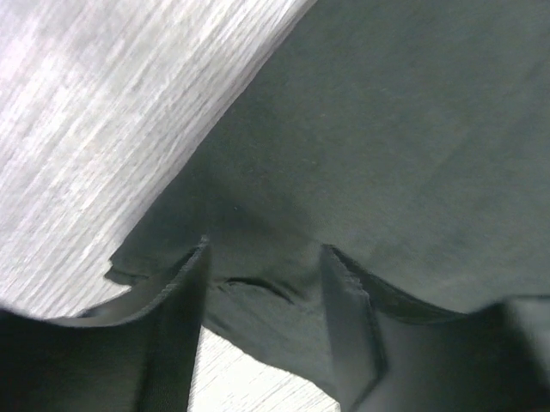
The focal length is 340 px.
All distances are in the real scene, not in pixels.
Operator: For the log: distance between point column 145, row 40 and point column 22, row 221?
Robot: about 10.6 cm
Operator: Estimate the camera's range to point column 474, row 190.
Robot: about 16.5 cm
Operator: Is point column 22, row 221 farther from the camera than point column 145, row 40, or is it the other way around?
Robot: point column 22, row 221
